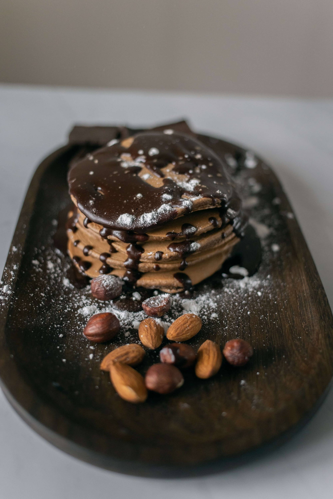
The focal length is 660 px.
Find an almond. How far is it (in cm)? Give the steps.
Location: (124, 356)
Edge pixels: (101, 363), (144, 350)
Apparent span = √((144 − 101)² + (363 − 350)²) = 45 px
Actual span ≈ 2.2 cm
Distance = focal length × actual span / apparent span = 660 × 2.2 / 45 = 32.3 cm
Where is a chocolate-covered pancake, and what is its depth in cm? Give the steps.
Location: (153, 211)
Edge pixels: (73, 210), (242, 211)
Apparent span = √((242 − 73)² + (211 − 210)²) = 169 px
Actual span ≈ 9.6 cm
Distance = focal length × actual span / apparent span = 660 × 9.6 / 169 = 37.5 cm
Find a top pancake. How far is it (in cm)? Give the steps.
Location: (151, 183)
Edge pixels: (70, 188), (230, 179)
Apparent span = √((230 − 70)² + (188 − 179)²) = 160 px
Actual span ≈ 9.2 cm
Distance = focal length × actual span / apparent span = 660 × 9.2 / 160 = 37.9 cm
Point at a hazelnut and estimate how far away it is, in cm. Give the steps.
Location: (163, 378)
Edge pixels: (145, 378), (183, 378)
Apparent span = 183 − 145 = 38 px
Actual span ≈ 1.8 cm
Distance = focal length × actual span / apparent span = 660 × 1.8 / 38 = 31.3 cm
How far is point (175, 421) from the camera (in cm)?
30.0
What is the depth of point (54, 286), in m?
0.374
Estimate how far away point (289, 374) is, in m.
0.321
